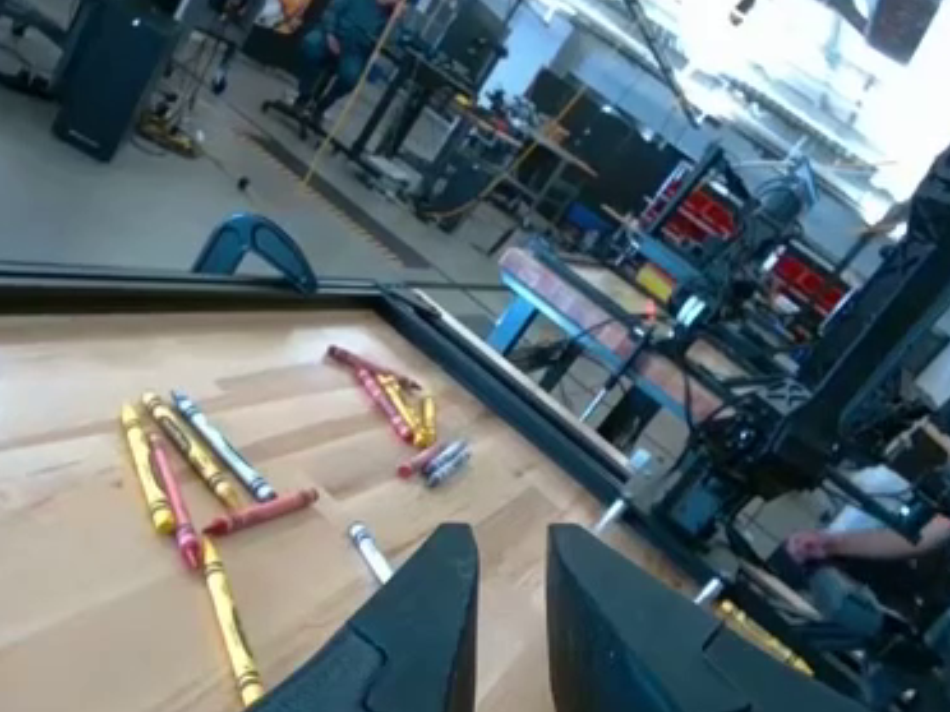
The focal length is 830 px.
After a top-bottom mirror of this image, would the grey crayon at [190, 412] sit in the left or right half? Left.
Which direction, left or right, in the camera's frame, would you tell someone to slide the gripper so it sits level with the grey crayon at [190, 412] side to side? Left.
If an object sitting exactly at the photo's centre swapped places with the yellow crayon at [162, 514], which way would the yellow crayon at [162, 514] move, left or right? Right.
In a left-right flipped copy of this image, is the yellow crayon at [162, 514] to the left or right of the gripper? Right.
